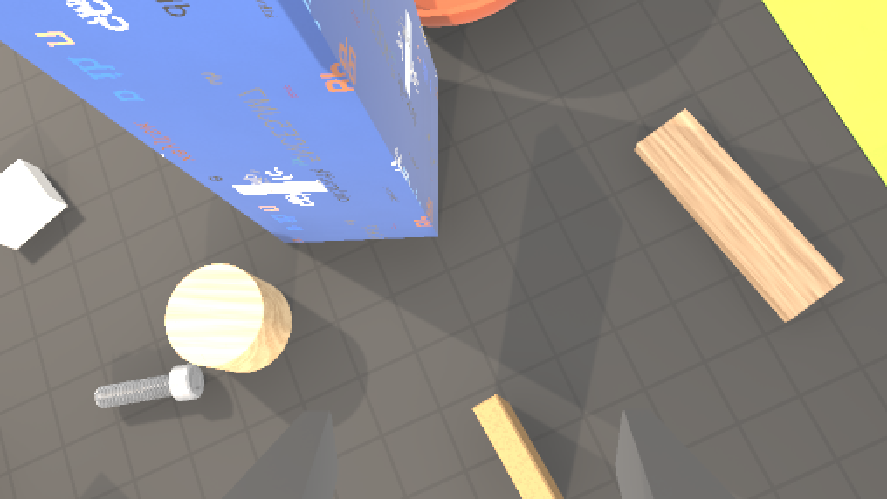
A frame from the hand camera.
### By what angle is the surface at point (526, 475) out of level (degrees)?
around 0°

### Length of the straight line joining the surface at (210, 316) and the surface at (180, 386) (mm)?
around 37mm

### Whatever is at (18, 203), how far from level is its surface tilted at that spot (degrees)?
around 0°

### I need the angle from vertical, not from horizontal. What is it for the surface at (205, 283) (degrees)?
around 90°

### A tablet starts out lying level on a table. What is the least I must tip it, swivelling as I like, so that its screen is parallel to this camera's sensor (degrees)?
around 17°

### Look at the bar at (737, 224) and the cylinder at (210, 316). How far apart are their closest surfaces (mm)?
around 172mm

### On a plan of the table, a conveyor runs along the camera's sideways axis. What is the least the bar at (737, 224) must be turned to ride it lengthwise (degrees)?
around 55°

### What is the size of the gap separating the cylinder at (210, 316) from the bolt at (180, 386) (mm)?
around 5mm

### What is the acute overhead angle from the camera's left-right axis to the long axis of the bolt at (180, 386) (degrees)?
around 9°

